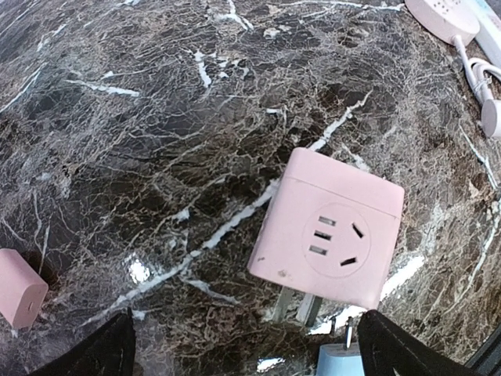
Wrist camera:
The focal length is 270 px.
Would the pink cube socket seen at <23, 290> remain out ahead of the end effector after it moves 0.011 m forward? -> yes
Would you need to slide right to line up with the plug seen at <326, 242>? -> yes
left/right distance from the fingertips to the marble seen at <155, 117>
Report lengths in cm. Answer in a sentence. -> With respect to the gripper tips, the lateral displacement of the marble seen at <155, 117> is 6.7 cm to the left.
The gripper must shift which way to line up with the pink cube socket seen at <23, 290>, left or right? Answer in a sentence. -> In this image, the pink cube socket seen at <23, 290> sits on the gripper's left.
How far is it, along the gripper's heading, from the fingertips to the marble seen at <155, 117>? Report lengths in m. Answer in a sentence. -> The approach-axis offset between the TCP and the marble seen at <155, 117> is 0.126 m.
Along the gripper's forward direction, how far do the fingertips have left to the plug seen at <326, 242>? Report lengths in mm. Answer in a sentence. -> Depth-wise, along the approach, the plug seen at <326, 242> lies in front of the fingers by 25 mm.
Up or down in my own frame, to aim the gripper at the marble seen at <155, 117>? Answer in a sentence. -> In the end effector's frame, pointing straight at the marble seen at <155, 117> requires the gripper to move up.
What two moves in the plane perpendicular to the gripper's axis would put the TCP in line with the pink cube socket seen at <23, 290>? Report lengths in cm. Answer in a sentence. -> To center the pink cube socket seen at <23, 290> on the tool axis, the gripper moves 14.6 cm to the left and 2.4 cm down.
